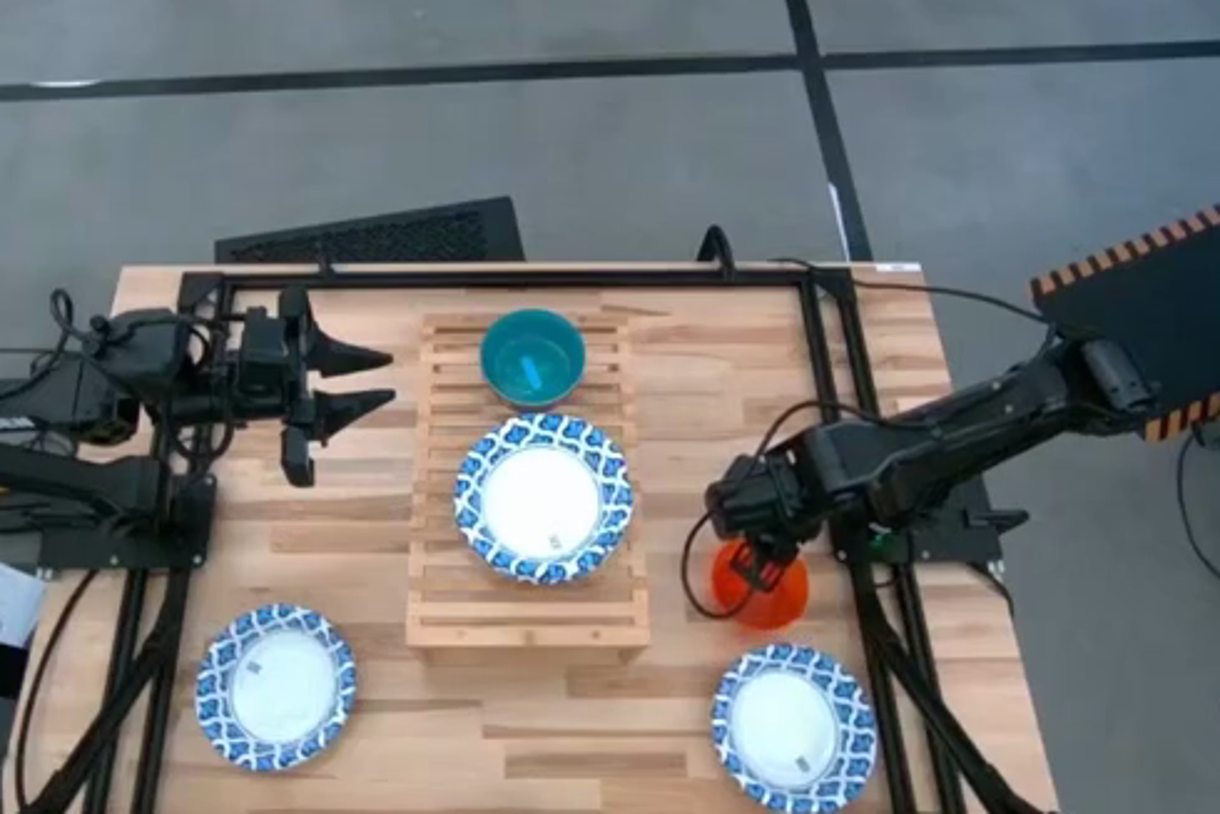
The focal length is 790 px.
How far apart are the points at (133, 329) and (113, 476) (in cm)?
34.0
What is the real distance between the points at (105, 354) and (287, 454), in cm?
15.8
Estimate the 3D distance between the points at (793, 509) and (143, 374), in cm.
59.5
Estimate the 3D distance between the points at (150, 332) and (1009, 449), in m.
0.800
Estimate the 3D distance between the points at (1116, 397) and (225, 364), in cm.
77.6
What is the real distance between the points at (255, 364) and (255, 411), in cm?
6.9
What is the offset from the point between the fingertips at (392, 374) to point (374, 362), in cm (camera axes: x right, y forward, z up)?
-1.7, 0.8, 1.2
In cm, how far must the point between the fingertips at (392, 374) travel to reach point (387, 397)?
2.3
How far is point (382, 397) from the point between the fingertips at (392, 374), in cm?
2.6
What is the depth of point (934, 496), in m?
0.881
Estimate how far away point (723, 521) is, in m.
0.804
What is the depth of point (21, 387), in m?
0.689
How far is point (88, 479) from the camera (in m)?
0.871
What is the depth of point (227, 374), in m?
0.685
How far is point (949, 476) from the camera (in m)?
0.845
